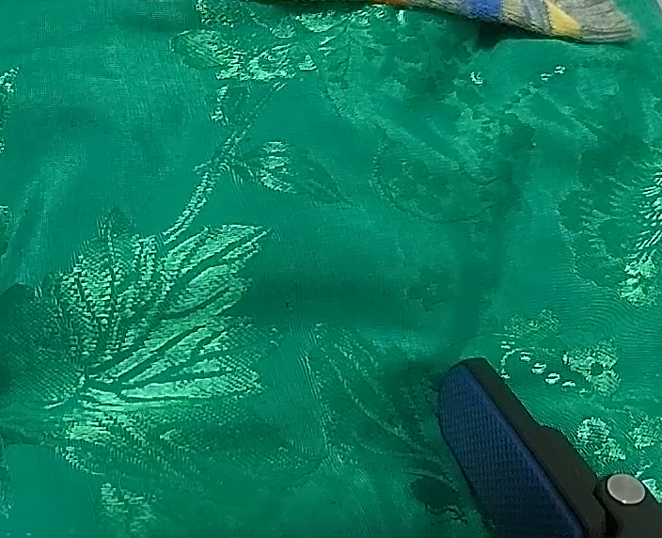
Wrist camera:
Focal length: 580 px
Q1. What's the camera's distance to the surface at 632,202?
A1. 13 cm

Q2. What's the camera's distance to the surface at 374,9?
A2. 14 cm

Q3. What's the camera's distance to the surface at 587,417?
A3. 10 cm

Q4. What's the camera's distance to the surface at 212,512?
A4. 8 cm

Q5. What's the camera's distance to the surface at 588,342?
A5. 11 cm

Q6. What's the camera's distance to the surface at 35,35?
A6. 11 cm

